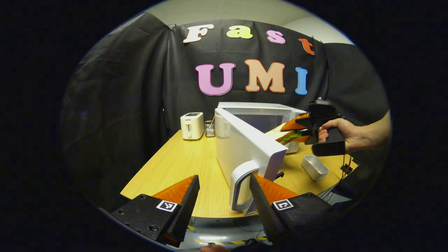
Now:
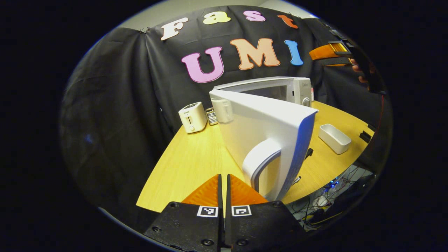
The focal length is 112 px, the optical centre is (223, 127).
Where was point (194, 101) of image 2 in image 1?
[196, 110]
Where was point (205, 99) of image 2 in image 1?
[207, 111]
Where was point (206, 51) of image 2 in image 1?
[220, 65]
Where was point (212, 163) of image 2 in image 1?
[202, 171]
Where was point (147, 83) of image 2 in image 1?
[158, 82]
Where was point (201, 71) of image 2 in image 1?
[210, 84]
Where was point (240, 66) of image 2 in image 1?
[247, 87]
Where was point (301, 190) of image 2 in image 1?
hidden
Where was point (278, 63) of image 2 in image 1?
[283, 90]
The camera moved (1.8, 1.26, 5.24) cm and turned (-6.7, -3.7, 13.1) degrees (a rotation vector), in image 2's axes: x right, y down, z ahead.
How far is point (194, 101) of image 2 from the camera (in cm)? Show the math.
In image 1: (196, 110)
Lens distortion: too large to triangulate
Estimated depth ≈ 80.3 cm
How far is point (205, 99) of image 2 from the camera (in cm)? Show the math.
In image 1: (207, 111)
Lens distortion: too large to triangulate
Estimated depth ≈ 80.3 cm
